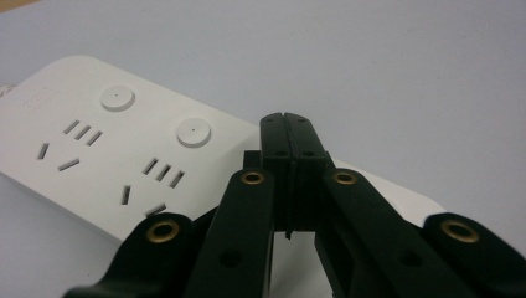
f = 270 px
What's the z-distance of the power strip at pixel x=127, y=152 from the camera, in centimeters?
11.4cm
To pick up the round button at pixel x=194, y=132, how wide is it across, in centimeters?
1.4cm
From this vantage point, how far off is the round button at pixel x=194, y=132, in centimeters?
12.0cm
